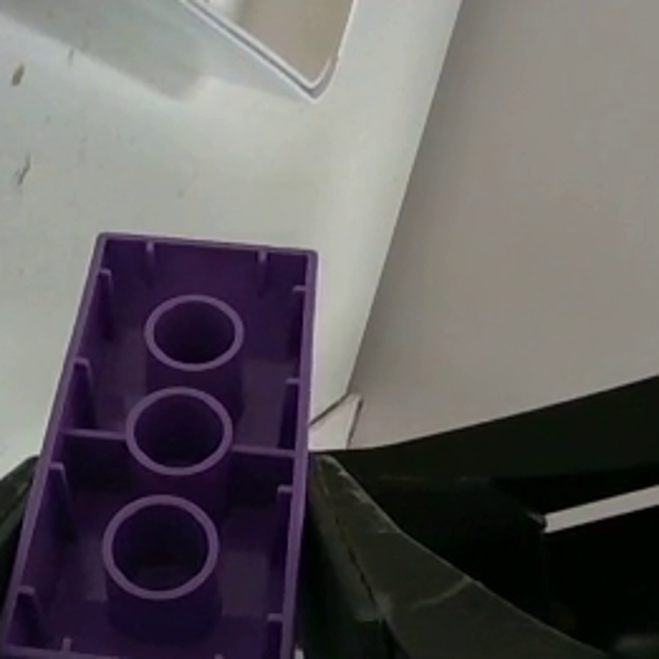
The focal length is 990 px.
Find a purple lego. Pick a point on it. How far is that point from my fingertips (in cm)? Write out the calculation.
Where the fingertips would meet: at (191, 472), depth ≈ 14.9 cm
Purple lego: at (210, 541), depth ≈ 11.0 cm
Forward = object depth - fingertip depth = 11.0 - 14.9 = -3.9 cm
Right of the fingertips ≈ 0.4 cm
Down from the fingertips ≈ 0.3 cm
Straight-line distance = √(forward² + right² + down²) = √((-3.9)² + 0.4² + 0.3²) = 3.9 cm
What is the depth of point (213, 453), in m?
0.12
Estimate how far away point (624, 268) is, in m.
0.77
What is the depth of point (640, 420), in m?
0.20
